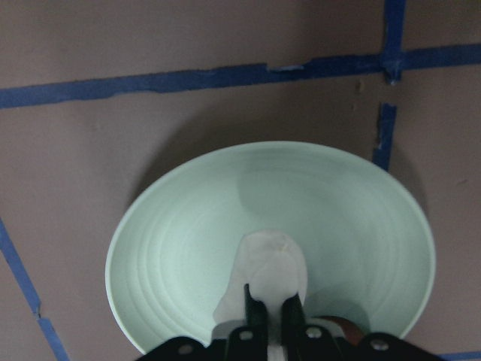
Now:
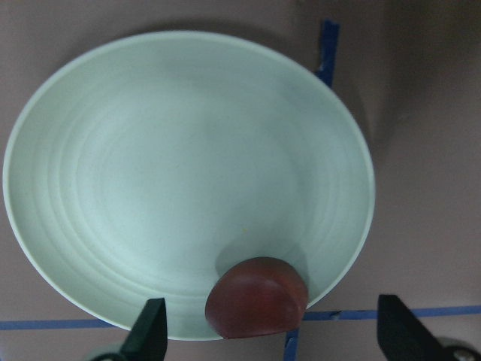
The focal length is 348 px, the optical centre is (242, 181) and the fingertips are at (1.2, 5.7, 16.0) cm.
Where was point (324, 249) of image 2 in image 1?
[386, 306]
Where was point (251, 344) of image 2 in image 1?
out of view
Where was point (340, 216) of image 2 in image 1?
[402, 278]
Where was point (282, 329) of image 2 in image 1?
out of view
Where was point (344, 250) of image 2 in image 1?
[406, 308]
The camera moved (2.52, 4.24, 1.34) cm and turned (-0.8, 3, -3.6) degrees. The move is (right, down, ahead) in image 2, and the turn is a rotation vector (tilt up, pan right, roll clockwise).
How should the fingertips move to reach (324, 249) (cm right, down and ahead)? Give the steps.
Same point in image 1: (386, 306)
Lens distortion: small
Without the rotation = (386, 306) rotated by (0.8, -3, 3.6) degrees = (357, 306)
Disparity in y = 306 - 249 = 57 px
Pixels from centre = 306 - 181 = 125 px
Depth = (focal length * move down - pixels from centre * move ahead) / disparity = (348 * 4.24 - 125 * 1.34) / 57 = (1475.52 - 167.5) / 57 = 1308.02 / 57 = 22.9 cm
Right of the camera = (x - centre x) * depth / focal length = (324 - 242) * 22.9 / 348 = 5.4 cm
Down from the camera = (y - centre y) * depth / focal length = (249 - 181) * 22.9 / 348 = 4.5 cm
Offset = (right, down, depth) - fingertips = (5.4, 4.5, 22.9) - (1.2, 5.7, 16.0) = (4.2, -1.2, 6.9) cm
Between the fingers? no
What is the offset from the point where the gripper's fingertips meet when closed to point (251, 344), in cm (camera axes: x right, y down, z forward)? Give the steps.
Same point in image 1: out of view, so can't triangulate
Depth ~ 28.6 cm
Right of the camera = (x - centre x) * depth / focal length = (251 - 242) * 28.6 / 348 = 0.7 cm
Down from the camera = (y - centre y) * depth / focal length = (344 - 181) * 28.6 / 348 = 13.4 cm
Offset = (right, down, depth) - fingertips = (0.7, 13.4, 28.6) - (1.2, 5.7, 16.0) = (-0.5, 7.7, 12.6) cm
Between the fingers? no
